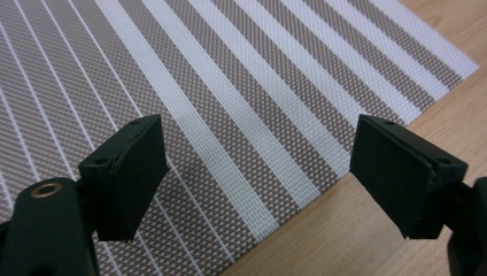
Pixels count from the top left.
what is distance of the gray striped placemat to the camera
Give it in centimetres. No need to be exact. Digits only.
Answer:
13
